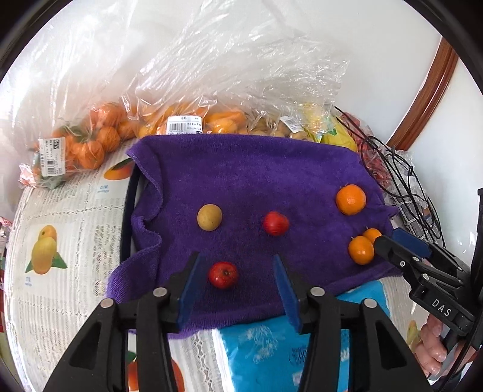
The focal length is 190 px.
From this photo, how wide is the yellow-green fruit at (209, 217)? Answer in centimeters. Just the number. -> 2.4
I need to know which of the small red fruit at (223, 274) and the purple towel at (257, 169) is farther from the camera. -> purple towel
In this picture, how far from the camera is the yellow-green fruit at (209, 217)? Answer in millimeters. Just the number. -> 170
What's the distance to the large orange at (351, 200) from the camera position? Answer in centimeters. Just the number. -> 20.8
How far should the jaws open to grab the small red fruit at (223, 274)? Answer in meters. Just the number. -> 0.025
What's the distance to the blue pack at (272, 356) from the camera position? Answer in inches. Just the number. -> 3.3
